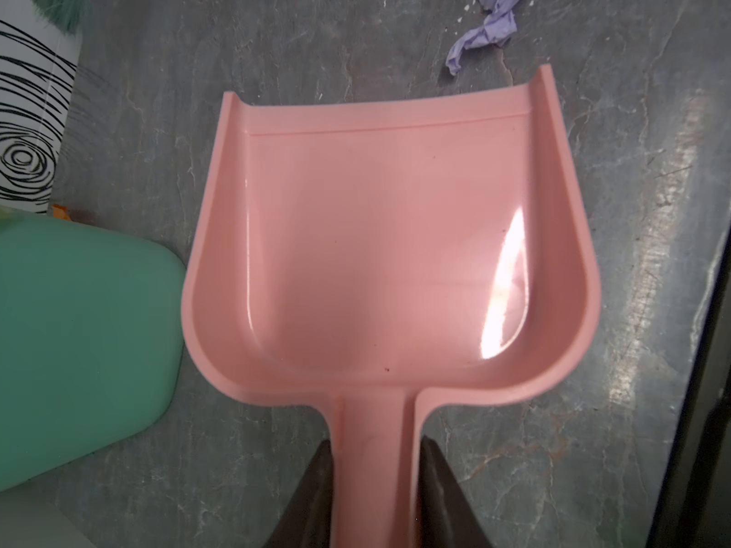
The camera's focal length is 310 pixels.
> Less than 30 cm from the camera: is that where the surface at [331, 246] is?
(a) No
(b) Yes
b
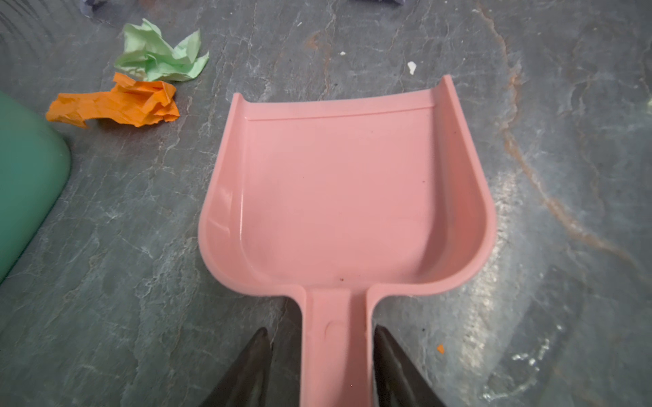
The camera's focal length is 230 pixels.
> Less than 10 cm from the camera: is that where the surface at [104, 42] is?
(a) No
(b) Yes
a
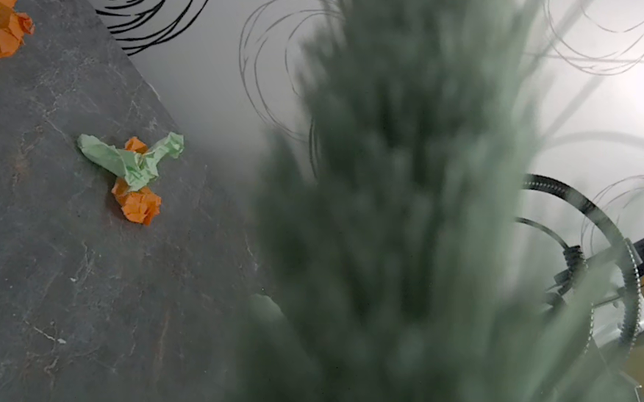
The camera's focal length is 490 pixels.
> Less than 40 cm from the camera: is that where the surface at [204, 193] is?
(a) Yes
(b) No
b
